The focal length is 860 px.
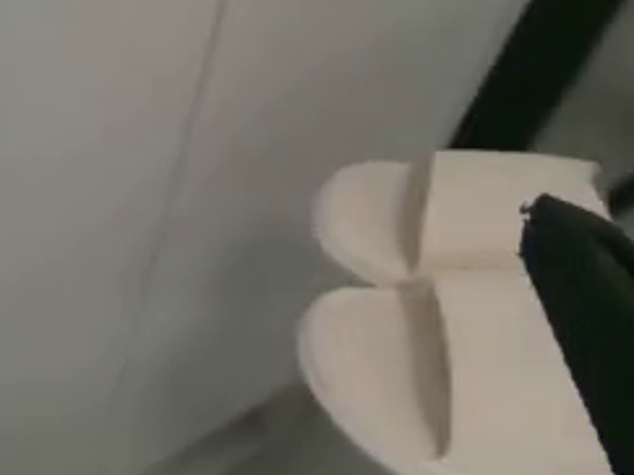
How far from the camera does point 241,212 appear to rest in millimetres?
376

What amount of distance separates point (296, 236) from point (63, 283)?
0.505ft

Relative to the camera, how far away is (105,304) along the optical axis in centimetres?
33.2

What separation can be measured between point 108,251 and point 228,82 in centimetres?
7.8

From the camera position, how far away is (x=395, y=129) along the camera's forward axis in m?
0.453

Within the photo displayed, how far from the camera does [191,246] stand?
1.181 ft

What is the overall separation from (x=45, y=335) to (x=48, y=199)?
66mm

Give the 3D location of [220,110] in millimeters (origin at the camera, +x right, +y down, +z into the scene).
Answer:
(-38, -48, 323)

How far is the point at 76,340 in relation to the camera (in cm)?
33.1

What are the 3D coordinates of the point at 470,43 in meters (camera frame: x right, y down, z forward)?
(0.076, -0.100, 0.466)

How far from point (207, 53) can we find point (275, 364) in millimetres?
260

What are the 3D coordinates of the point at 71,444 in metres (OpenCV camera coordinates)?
(-0.113, 0.096, 0.375)

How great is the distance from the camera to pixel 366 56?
38.5cm

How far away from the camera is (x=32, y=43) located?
9.18 inches

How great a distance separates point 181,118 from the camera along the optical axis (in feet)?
1.007

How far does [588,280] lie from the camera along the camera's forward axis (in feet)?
0.390
